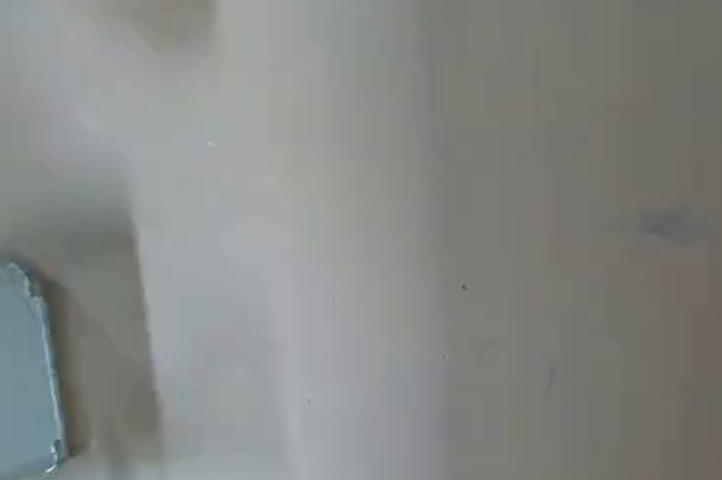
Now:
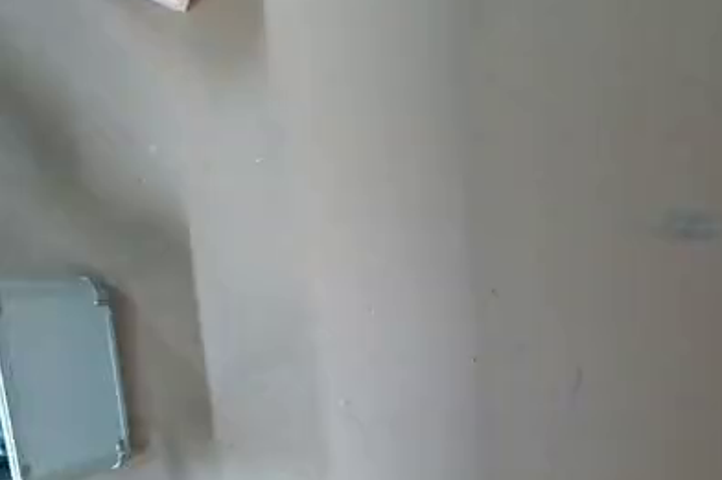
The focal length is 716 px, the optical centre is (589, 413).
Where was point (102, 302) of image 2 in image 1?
[35, 294]
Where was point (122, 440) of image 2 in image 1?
[58, 442]
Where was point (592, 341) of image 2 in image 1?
[561, 341]
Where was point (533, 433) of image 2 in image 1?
[501, 433]
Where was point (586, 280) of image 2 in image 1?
[556, 280]
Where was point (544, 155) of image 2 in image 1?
[515, 151]
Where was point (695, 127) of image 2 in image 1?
[667, 129]
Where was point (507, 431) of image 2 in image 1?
[474, 431]
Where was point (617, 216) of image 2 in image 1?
[589, 215]
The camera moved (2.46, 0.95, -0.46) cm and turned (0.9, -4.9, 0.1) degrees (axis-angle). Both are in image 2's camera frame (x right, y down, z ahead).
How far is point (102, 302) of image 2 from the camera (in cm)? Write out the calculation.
In image 1: (35, 294)
Lens distortion: too large to triangulate
Depth ≈ 58.0 cm
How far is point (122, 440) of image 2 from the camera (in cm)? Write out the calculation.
In image 1: (58, 442)
Lens distortion: too large to triangulate
Depth ≈ 60.2 cm
